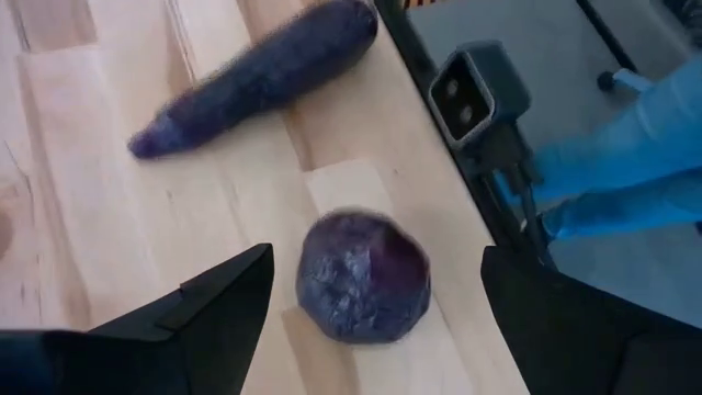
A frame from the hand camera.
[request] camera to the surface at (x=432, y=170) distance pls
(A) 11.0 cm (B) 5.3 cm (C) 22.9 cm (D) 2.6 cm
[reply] (C)
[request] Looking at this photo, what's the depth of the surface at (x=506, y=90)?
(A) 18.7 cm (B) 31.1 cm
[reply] (A)
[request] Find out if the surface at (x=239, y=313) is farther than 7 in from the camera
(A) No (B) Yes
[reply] (A)
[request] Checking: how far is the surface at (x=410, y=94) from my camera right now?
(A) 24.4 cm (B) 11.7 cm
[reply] (A)
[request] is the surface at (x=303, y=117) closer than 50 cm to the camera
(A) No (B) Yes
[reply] (B)
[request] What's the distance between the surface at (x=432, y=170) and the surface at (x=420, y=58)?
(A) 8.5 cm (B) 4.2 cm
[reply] (A)
